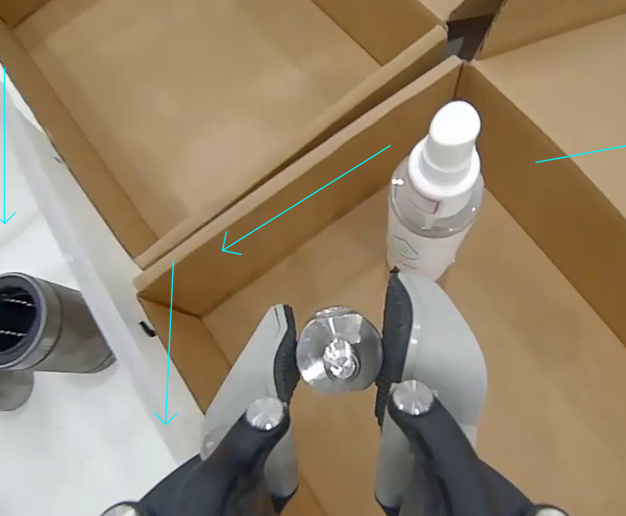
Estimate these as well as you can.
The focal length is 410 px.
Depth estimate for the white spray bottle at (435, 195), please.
The distance from the camera to the white spray bottle at (435, 195) is 146 millimeters.

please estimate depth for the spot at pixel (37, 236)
The z-distance from the camera to the spot at pixel (37, 236) is 315 millimeters.

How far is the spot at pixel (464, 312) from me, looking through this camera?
The z-distance from the camera to the spot at pixel (464, 312) is 242 millimeters.

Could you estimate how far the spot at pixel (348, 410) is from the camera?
Judging by eye, the spot at pixel (348, 410) is 238 millimeters from the camera.

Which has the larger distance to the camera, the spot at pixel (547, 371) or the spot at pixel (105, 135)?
Comparing how far the spot at pixel (547, 371) and the spot at pixel (105, 135) are from the camera, the farther is the spot at pixel (105, 135).

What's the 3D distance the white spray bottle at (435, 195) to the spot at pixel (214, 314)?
The white spray bottle at (435, 195) and the spot at pixel (214, 314) are 178 millimeters apart.

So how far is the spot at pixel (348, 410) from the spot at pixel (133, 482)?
As the crow flies, the spot at pixel (348, 410) to the spot at pixel (133, 482) is 145 millimeters.

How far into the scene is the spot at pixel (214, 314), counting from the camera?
The z-distance from the camera to the spot at pixel (214, 314) is 272 millimeters.

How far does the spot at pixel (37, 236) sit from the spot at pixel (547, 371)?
Taking depth into account, the spot at pixel (547, 371) and the spot at pixel (37, 236) are 363 millimeters apart.

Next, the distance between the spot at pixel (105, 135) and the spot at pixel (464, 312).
The Euclidean distance from the spot at pixel (105, 135) to the spot at pixel (464, 312) measures 294 millimeters.

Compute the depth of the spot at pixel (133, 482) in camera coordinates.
Seen from the camera, the spot at pixel (133, 482) lies at a depth of 251 millimeters.

